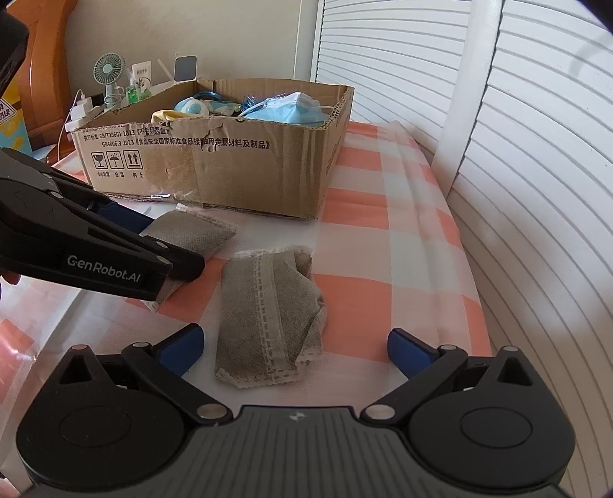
Would nudging the camera leftward bring the small fan at x=109, y=66 closer to the middle of the view?
=> yes
Someone directly behind the camera, looking where it looks, wants to face the small fan at x=109, y=66. Should they turn right or left?
=> left
